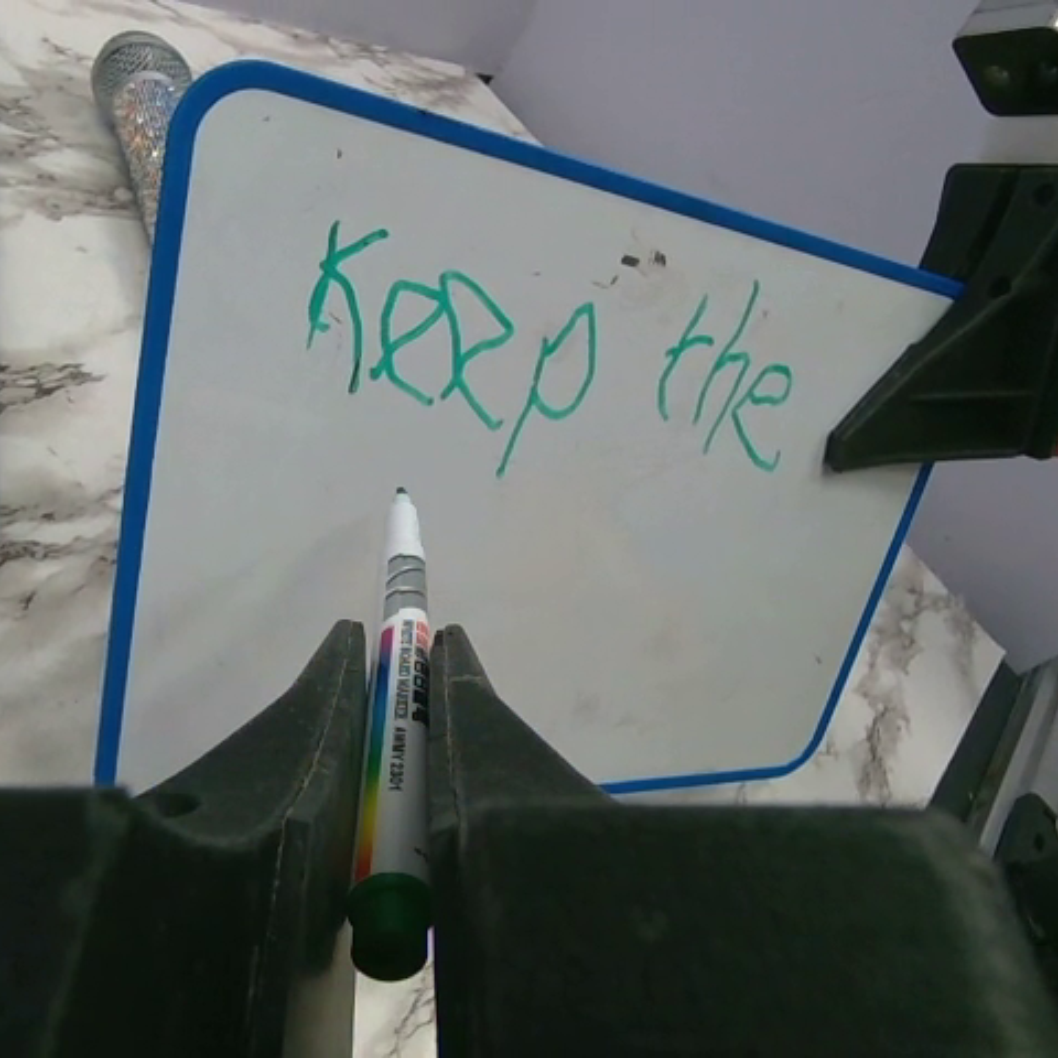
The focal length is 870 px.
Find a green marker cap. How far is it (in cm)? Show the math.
Location: (386, 909)
Opposite edges: (390, 873), (390, 979)
Apparent span = 979 − 873 = 106 px
True span ≈ 1.0 cm
Distance from the camera = focal length × true span / apparent span = 870 × 1.0 / 106 = 8.2 cm
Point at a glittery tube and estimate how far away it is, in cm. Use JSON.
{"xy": [142, 78], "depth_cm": 43.2}
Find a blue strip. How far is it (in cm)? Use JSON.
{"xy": [250, 76], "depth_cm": 19.3}
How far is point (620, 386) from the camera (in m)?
0.27
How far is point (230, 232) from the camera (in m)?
0.20
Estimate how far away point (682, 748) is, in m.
0.34
